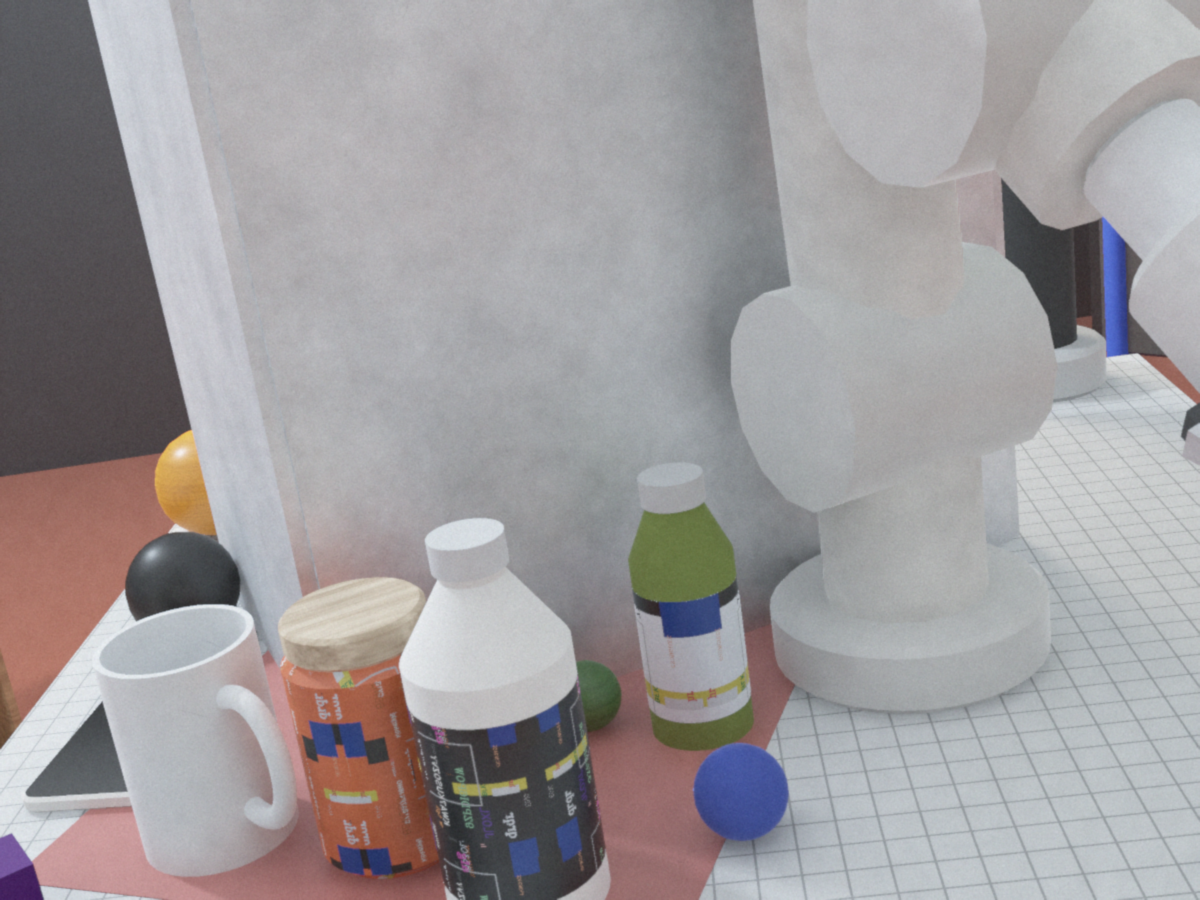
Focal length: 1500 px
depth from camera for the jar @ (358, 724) 0.608 m
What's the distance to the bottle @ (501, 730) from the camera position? 0.556 m
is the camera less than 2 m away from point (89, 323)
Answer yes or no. No
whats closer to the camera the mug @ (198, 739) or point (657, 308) The mug @ (198, 739)
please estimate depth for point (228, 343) 0.707 m
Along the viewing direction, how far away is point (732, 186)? 0.740 m
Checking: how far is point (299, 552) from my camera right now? 0.696 m
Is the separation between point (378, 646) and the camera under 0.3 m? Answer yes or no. No
